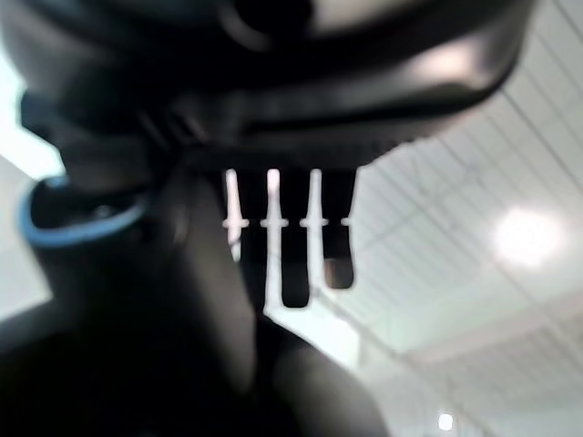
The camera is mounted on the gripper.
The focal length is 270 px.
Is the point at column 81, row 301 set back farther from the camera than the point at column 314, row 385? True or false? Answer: false
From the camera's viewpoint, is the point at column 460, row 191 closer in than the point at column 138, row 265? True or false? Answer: false
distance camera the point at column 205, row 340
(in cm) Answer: 7.2 cm
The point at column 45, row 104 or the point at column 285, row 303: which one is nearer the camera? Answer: the point at column 45, row 104
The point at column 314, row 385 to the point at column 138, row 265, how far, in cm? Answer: 6.5 cm
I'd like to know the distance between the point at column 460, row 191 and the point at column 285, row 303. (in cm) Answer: 191.2 cm
